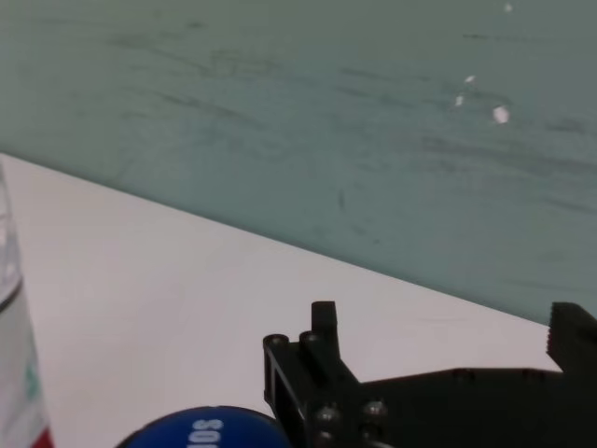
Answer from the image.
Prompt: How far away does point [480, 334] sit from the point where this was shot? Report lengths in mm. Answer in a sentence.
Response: Relative to the camera, point [480, 334] sits at a depth of 340 mm.

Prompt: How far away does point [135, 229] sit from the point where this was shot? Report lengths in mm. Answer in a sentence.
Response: Relative to the camera, point [135, 229] sits at a depth of 482 mm.

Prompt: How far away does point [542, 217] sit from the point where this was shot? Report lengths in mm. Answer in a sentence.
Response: Relative to the camera, point [542, 217] sits at a depth of 334 mm.

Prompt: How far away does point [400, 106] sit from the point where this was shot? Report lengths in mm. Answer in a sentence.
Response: Relative to the camera, point [400, 106] sits at a depth of 364 mm.

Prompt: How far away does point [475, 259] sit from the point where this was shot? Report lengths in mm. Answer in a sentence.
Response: Relative to the camera, point [475, 259] sits at a depth of 368 mm.

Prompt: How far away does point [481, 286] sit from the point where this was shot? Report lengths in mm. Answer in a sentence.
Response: Relative to the camera, point [481, 286] sits at a depth of 372 mm.

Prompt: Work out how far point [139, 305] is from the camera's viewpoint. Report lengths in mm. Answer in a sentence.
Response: Seen from the camera, point [139, 305] lies at a depth of 367 mm.

